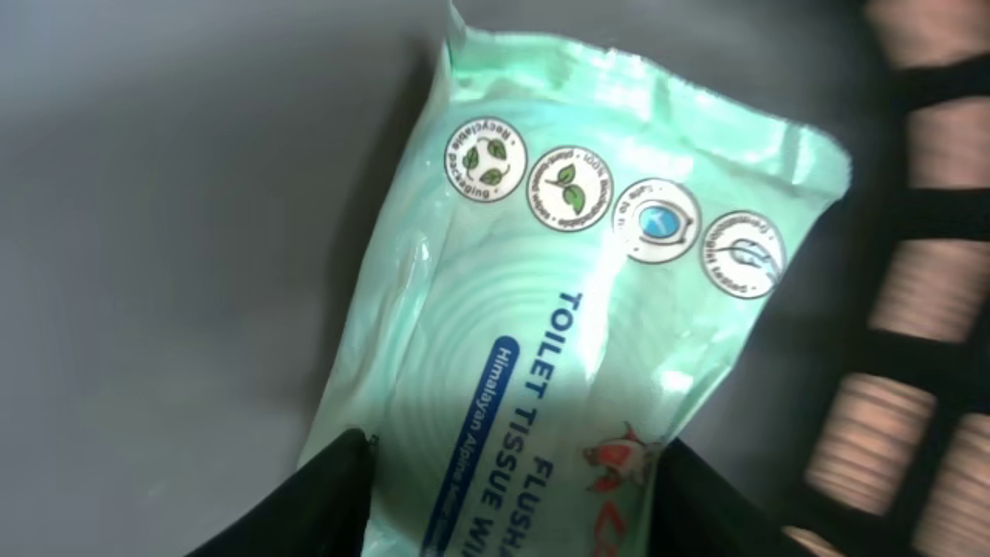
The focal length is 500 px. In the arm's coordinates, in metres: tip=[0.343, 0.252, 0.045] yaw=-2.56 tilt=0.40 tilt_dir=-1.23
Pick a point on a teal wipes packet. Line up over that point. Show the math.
Teal wipes packet: at (607, 201)
Spot straight below the gripper: (492, 457)
Error right in the picture: about 0.017 m
Error up in the picture: about 0.048 m
Picture right, in the arm's axes = (cos(yaw), sin(yaw)) = (cos(-2.56), sin(-2.56)) = (-0.836, -0.549)
Picture up, in the arm's axes = (-sin(yaw), cos(yaw)) = (0.549, -0.836)
Move = error right * picture right + error up * picture up = 0.017 * (-0.836, -0.549) + 0.048 * (0.549, -0.836) = (0.012, -0.049) m
Goal = tip + move = (0.343, 0.252) + (0.012, -0.049) = (0.355, 0.203) m
Length of the move = sqrt(0.012^2 + (-0.049)^2) = 0.050 m
Lined up already (within 0.02 m)? 0.050 >= 0.02, so no
